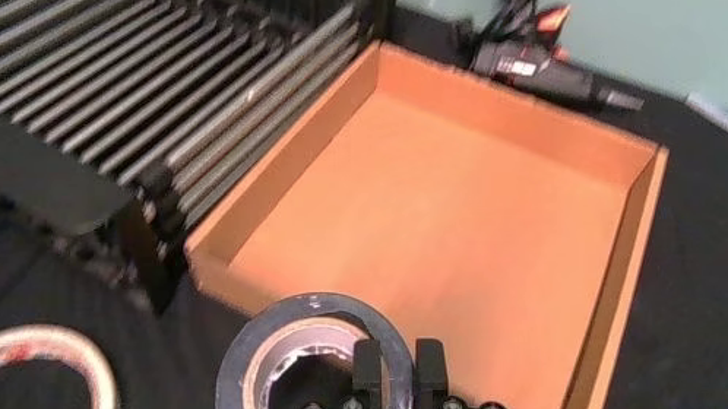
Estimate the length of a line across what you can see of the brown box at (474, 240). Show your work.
Actual size ≈ 20.1 cm
Opposite edges: (278, 142), (626, 316)
Size in pixels = √((626 - 278)² + (316 - 142)²) = 389 px
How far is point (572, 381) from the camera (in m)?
0.284
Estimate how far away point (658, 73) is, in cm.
43.7
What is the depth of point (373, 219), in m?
0.345
